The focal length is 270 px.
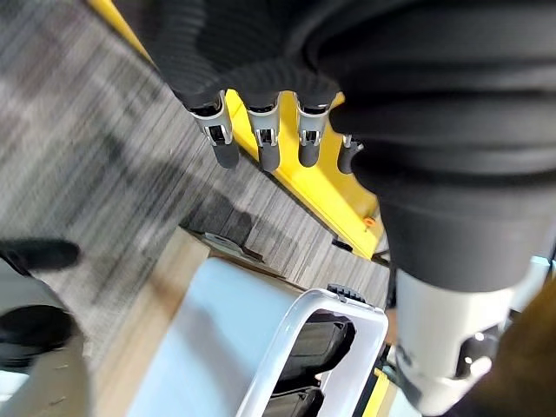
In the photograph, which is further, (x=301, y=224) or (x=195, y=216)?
(x=301, y=224)

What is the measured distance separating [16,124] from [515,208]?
2.267 ft

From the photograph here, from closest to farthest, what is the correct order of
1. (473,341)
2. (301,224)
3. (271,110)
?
(473,341)
(271,110)
(301,224)

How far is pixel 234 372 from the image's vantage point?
0.416 meters

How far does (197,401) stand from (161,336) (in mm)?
190

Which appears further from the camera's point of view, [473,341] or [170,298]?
[170,298]

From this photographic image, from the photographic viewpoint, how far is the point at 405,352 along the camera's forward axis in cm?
8.2

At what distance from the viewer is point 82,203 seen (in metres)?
0.576

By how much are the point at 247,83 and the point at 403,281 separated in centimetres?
7.3

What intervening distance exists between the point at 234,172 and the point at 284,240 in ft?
1.210

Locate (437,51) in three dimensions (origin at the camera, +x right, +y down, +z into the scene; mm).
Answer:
(24, -27, 43)

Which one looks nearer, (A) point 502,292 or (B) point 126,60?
(A) point 502,292

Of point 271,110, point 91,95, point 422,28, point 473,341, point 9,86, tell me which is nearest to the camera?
point 422,28

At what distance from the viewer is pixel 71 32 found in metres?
0.490

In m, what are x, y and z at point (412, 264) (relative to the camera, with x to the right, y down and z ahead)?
(0.031, 0.010, 0.067)

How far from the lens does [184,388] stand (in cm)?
47.2

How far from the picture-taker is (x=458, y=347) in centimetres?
7.0

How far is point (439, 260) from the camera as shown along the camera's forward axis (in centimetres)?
6.1

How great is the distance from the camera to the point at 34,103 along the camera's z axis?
485 millimetres

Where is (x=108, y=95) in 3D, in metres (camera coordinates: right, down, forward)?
(-0.359, -0.261, 0.556)

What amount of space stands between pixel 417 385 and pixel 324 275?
1.308m

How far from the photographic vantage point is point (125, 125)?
0.590 meters

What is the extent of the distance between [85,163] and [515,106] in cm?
69.2
